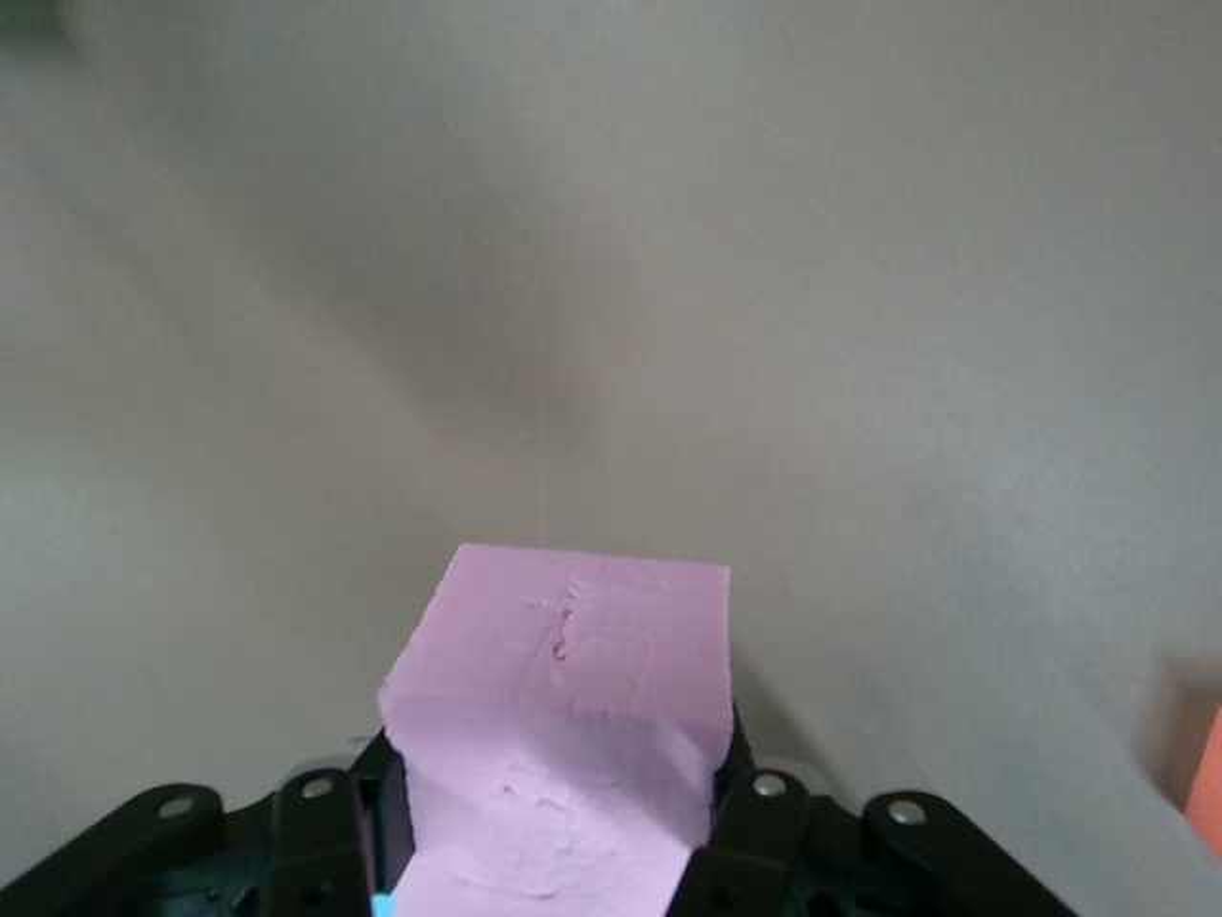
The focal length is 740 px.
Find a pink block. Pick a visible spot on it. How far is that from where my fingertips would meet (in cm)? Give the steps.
Where the fingertips would meet: pixel (570, 746), depth ~ 16.4 cm
Pink block: pixel (558, 715), depth ~ 12.5 cm
Ahead = object depth - fingertip depth = 12.5 - 16.4 = -3.9 cm
Right of the fingertips ~ 0.0 cm
Down from the fingertips ~ -2.0 cm
Straight-line distance = sqrt(ahead**2 + right**2 + down**2) = sqrt((-3.9)**2 + 0.0**2 + (-2.0)**2) = 4.4 cm
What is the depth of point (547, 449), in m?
0.333
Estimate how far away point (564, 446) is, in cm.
33.1
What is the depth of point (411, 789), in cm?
13.2
